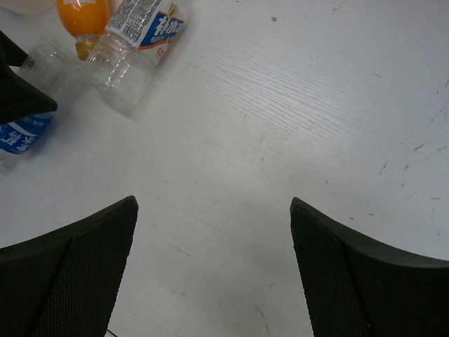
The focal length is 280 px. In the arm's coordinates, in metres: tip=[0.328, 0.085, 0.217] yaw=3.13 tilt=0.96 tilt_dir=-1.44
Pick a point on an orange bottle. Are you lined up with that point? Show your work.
Orange bottle: at (85, 17)
Spot straight below the gripper: (252, 195)
Error right in the picture ~ -0.208 m
Error up in the picture ~ 0.225 m
Picture right, in the arm's axes = (cos(yaw), sin(yaw)) = (cos(3.13), sin(3.13)) = (-1.000, 0.012)
Picture up, in the arm's axes = (-sin(yaw), cos(yaw)) = (-0.012, -1.000)
Move = error right * picture right + error up * picture up = -0.208 * (-1.000, 0.012) + 0.225 * (-0.012, -1.000) = (0.205, -0.227) m
New position = tip + move = (0.328, 0.085) + (0.205, -0.227) = (0.533, -0.142) m
Distance to move = sqrt(0.205**2 + (-0.227)**2) = 0.306 m
Lined up (within 0.02 m)? 0.306 >= 0.02, so no
